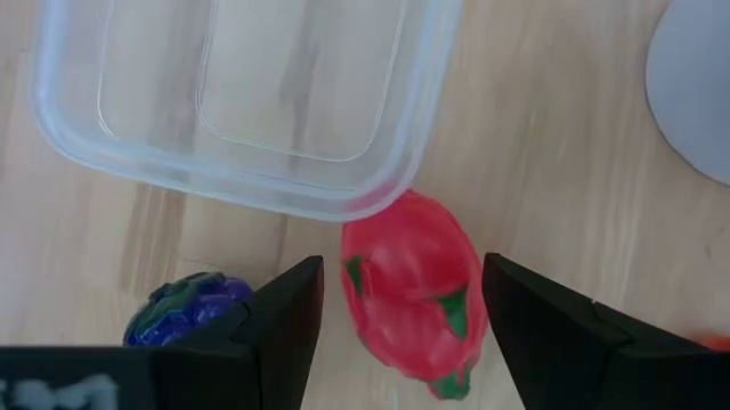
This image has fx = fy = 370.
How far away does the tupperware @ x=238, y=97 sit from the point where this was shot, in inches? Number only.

6.4

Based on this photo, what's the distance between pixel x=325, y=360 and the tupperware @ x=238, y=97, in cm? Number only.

12.1

